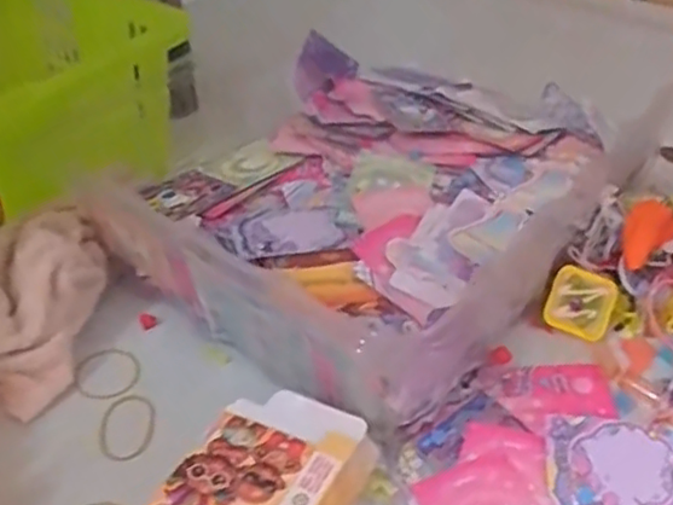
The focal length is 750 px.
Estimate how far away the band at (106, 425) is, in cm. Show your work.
Opposite edges: (127, 394), (127, 461)
True size ≈ 4.2 cm
Size in pixels = 461 - 394 = 67 px
Distance from the camera = focal length * true size / size in pixels = 750 * 4.2 / 67 = 47.0 cm
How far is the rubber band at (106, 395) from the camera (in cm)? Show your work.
Opposite edges: (75, 372), (141, 372)
True size ≈ 4.5 cm
Size in pixels = 141 - 75 = 66 px
Distance from the camera = focal length * true size / size in pixels = 750 * 4.5 / 66 = 51.1 cm
